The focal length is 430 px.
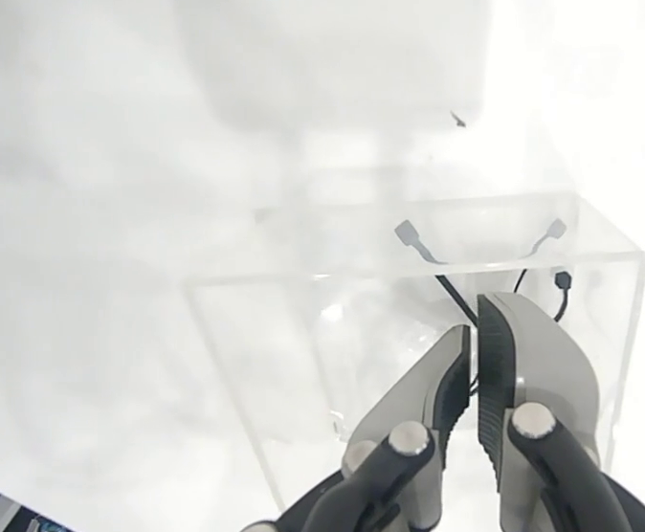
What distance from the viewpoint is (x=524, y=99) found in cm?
10.3

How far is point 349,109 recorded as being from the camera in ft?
0.387

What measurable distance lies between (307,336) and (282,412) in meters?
0.038

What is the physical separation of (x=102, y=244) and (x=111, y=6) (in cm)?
6.2

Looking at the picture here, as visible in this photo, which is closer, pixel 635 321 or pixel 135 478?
pixel 635 321

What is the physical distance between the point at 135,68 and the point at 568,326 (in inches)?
5.35

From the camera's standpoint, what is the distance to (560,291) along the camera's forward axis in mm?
119

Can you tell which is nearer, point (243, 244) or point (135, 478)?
point (243, 244)

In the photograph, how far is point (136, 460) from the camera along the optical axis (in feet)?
0.649

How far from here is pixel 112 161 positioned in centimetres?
14.2

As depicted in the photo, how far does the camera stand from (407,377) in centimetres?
10.0

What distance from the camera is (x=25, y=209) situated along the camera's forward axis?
0.156m

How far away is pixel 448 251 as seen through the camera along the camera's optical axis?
125 millimetres

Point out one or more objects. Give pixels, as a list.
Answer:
- clear box (615, 294)

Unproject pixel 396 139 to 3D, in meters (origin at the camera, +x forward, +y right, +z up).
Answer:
(0.117, 0.021, 0.033)

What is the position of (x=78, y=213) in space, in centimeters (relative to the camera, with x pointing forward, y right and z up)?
(15.2, -6.2, 1.3)

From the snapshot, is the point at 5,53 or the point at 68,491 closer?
the point at 5,53
